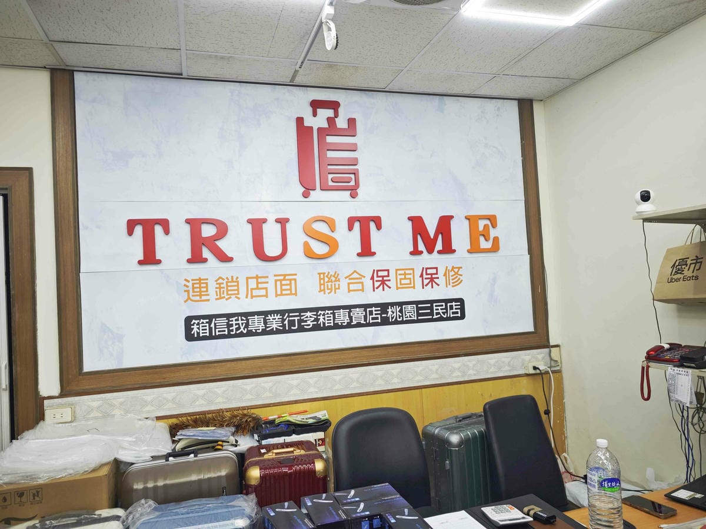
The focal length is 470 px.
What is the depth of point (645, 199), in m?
2.127
